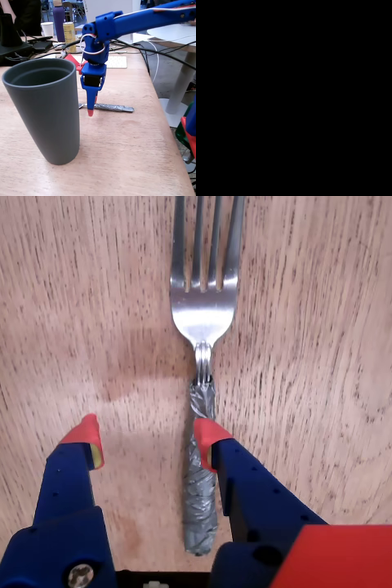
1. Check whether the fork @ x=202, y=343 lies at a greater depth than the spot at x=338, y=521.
nope
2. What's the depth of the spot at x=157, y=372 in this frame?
220 mm
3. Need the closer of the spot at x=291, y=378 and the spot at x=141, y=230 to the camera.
the spot at x=141, y=230
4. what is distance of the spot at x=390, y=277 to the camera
200 mm
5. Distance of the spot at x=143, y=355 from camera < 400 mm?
yep
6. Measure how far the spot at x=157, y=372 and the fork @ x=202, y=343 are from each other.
27 mm
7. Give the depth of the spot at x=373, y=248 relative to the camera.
192 mm
